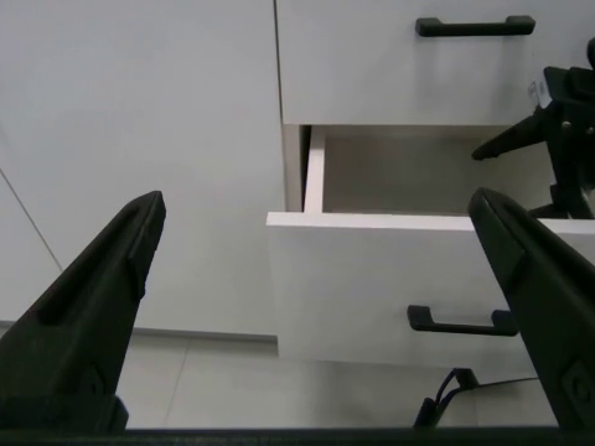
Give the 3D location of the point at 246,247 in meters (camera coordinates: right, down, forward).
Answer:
(-0.076, 0.036, 0.604)

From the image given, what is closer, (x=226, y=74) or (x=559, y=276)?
(x=559, y=276)

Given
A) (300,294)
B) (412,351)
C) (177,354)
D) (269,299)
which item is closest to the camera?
(300,294)

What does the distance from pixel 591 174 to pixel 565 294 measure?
0.333m

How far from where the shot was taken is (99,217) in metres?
0.587

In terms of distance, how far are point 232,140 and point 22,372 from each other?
0.441m

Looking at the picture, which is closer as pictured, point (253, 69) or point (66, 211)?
point (253, 69)

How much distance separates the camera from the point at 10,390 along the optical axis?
0.065m

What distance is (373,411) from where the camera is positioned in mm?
734

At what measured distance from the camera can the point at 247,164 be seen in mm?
510

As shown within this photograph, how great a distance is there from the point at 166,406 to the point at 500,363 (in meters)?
0.579

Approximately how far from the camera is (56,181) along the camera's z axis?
55.0 cm

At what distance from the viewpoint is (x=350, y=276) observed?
390 mm

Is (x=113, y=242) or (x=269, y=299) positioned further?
(x=269, y=299)

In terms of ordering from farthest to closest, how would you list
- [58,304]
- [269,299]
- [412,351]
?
[269,299], [412,351], [58,304]

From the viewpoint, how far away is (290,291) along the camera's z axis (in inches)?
15.99

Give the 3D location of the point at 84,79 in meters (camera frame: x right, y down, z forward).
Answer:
(-0.237, -0.160, 0.454)

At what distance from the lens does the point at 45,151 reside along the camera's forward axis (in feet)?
1.703

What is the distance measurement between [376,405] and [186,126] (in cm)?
58.5

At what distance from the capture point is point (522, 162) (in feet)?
1.924

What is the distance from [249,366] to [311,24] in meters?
0.621

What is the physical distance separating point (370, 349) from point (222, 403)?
1.319 feet

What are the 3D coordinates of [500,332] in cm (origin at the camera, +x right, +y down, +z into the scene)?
(20.0, 10.9, 40.6)
